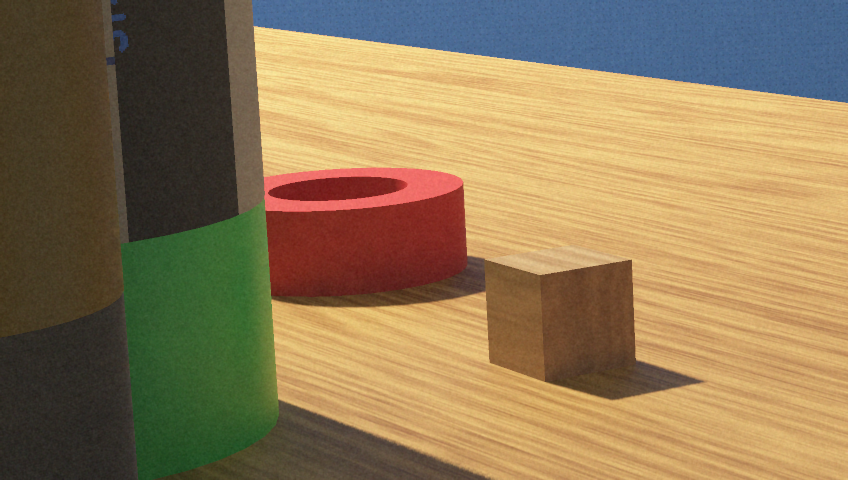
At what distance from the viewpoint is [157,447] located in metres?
0.419

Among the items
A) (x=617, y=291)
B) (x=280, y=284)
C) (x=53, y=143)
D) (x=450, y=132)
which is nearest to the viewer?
(x=53, y=143)

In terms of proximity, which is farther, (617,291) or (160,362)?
(617,291)

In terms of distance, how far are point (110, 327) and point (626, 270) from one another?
139 mm

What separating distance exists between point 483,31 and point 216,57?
2.766m

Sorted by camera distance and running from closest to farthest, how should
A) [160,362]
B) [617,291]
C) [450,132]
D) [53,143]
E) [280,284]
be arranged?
[53,143] → [160,362] → [617,291] → [280,284] → [450,132]

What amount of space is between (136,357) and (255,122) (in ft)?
0.163

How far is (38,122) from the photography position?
0.346 metres

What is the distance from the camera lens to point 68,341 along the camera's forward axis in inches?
13.92

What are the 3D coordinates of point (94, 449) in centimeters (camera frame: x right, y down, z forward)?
(-4.7, 3.0, 36.0)

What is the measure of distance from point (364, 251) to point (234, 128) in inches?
5.08

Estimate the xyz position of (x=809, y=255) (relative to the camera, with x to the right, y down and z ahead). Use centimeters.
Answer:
(8.7, 0.3, 57.1)

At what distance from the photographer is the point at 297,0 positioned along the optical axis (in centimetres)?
317.9

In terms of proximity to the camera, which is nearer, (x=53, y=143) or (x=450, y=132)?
(x=53, y=143)

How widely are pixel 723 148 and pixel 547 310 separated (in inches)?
10.67

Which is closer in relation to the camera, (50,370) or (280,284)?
(50,370)

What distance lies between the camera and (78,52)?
35.3 centimetres

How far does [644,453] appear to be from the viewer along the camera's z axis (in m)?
0.418

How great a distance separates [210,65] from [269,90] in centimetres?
49.6

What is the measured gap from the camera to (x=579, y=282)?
0.470 metres

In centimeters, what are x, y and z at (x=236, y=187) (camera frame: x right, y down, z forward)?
(-3.2, -0.9, 42.9)

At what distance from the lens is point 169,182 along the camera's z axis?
1.360ft

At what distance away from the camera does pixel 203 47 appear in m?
0.418
